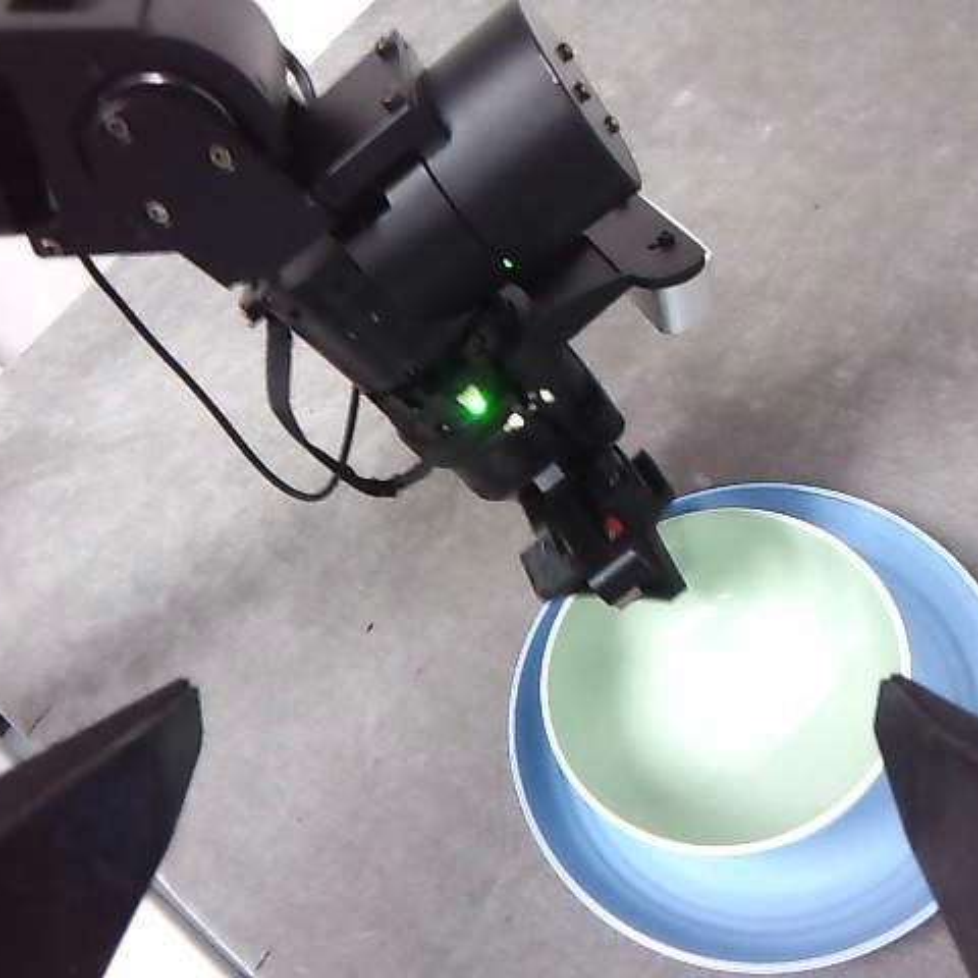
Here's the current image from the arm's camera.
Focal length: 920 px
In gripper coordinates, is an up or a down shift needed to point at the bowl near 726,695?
down

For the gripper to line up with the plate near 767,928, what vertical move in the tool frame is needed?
down: 19.4 cm

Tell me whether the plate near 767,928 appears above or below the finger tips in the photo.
below

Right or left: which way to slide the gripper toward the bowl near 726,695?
right

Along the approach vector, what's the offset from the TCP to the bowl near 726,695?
about 22.6 cm

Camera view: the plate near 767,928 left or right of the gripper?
right

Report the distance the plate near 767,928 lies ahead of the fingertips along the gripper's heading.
about 14.6 cm

